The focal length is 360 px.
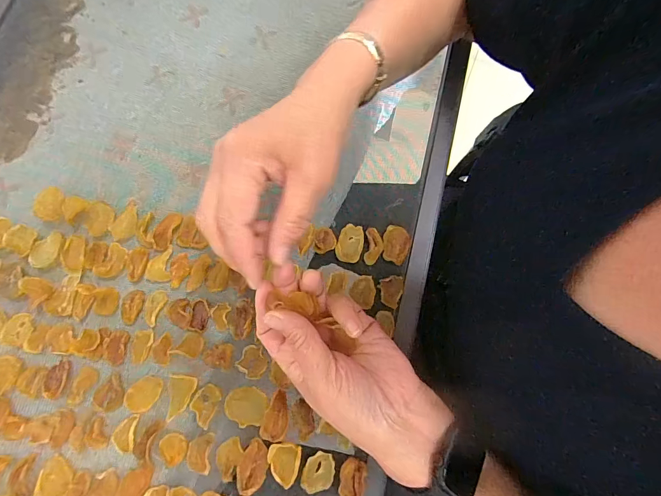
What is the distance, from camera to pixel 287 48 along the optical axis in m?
0.413

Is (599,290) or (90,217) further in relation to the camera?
(90,217)

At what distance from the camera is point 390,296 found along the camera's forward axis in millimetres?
319

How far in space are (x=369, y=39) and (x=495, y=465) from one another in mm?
324

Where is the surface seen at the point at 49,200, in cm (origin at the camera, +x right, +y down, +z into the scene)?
(-25.9, -4.3, 34.6)

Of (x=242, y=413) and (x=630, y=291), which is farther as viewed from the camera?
(x=242, y=413)

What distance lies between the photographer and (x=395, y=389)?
0.234 meters

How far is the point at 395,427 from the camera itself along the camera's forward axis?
0.739ft

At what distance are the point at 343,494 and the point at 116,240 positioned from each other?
0.968 ft

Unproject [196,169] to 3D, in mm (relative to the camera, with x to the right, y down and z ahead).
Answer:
(-133, -78, 368)

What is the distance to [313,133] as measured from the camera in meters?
0.222

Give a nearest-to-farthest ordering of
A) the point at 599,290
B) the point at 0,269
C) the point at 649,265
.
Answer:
the point at 649,265, the point at 599,290, the point at 0,269

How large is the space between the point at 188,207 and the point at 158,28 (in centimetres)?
22.5

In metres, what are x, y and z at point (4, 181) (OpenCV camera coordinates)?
(-0.324, -0.065, 0.374)

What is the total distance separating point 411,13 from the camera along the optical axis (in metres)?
0.273

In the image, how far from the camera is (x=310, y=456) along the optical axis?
28.9 cm

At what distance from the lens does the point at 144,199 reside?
359mm

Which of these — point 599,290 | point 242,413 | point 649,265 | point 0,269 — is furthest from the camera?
point 0,269

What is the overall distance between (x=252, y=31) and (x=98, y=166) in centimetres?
21.9

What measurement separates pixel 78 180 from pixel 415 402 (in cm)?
37.7

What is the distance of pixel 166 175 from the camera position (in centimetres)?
36.8

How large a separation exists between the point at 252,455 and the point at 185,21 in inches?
17.81

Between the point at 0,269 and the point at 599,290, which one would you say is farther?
the point at 0,269
